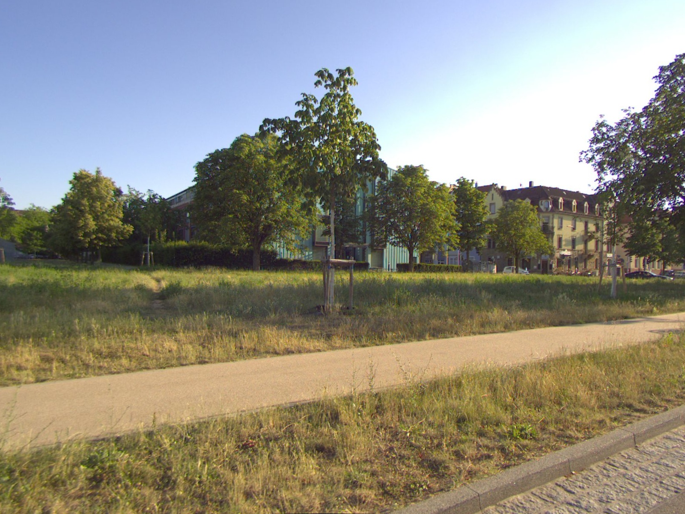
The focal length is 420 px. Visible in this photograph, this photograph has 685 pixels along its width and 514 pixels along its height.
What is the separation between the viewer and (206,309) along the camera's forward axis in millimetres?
9612

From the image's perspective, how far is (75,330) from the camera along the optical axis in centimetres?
642

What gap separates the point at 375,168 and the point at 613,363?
5.17m

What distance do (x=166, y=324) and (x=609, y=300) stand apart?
1359 centimetres

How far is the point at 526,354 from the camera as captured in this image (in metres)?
6.88

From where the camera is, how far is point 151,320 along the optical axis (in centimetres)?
838

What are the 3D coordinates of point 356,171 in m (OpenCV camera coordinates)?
(0.29, -1.73, 8.84)

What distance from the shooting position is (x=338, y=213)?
3740cm

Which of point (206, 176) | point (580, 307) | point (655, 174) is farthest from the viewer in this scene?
point (206, 176)

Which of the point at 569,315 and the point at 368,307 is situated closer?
the point at 368,307

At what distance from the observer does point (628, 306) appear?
1325cm

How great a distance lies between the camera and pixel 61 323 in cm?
683

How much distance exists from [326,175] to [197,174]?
26.4 meters

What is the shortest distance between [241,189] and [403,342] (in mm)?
24515

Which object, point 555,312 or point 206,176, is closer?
point 555,312

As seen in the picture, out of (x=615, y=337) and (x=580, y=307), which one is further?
(x=580, y=307)

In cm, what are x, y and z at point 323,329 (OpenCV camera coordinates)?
(-35, 126, 762)

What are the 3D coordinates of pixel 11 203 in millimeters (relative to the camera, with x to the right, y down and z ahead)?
(-20608, -3187, 25513)

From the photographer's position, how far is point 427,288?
1501 cm

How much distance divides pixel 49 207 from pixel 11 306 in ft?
233

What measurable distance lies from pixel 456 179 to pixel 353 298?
134ft

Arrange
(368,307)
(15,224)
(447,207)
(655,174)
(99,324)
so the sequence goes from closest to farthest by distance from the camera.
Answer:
(99,324)
(368,307)
(655,174)
(15,224)
(447,207)

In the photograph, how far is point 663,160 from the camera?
21.1m
